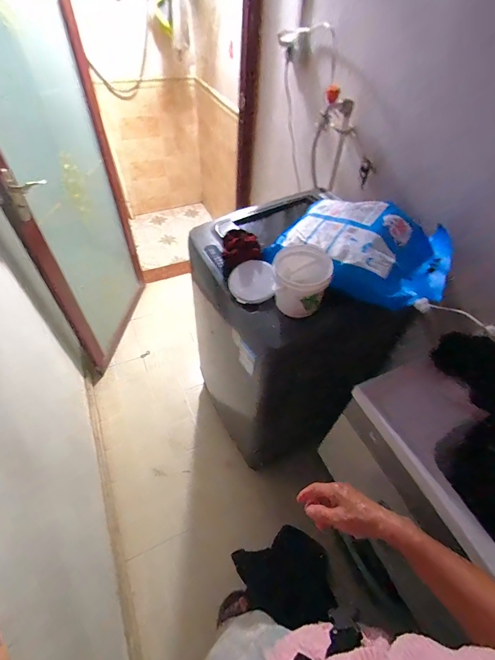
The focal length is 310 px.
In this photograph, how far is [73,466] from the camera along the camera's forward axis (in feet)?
3.358

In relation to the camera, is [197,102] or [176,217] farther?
[176,217]

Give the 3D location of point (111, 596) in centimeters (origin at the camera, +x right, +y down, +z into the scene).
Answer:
(-41.1, 80.7, 94.8)

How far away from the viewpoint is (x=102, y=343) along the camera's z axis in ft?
5.130

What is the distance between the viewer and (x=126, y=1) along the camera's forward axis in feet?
5.063

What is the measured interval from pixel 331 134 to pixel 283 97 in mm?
347

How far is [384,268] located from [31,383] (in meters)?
1.011

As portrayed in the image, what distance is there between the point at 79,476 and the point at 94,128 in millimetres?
1308

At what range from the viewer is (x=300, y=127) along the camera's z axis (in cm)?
119.7

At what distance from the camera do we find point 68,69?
1057 mm

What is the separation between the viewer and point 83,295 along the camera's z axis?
1426 mm

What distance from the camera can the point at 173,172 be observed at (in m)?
2.351

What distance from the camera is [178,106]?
1.964m

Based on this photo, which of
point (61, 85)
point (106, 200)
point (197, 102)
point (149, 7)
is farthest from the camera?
point (197, 102)

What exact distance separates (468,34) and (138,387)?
1675 mm

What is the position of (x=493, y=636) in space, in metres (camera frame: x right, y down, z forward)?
(0.268, 0.334, 0.341)

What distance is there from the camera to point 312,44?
1005 millimetres

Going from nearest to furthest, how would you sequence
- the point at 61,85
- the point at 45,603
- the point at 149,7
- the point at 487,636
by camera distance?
the point at 487,636 → the point at 45,603 → the point at 61,85 → the point at 149,7

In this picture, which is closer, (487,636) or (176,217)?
(487,636)

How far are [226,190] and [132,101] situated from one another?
2.528ft

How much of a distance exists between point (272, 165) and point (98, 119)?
73.6cm

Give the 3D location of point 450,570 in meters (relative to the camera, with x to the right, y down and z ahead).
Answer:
(0.243, 0.286, 0.374)

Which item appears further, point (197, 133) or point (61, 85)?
point (197, 133)
